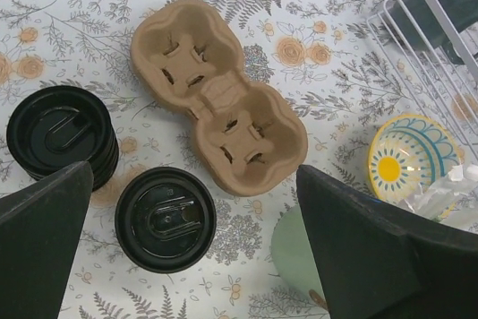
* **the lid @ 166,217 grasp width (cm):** 8.5
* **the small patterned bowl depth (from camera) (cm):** 44.1
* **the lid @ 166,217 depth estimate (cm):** 29.3
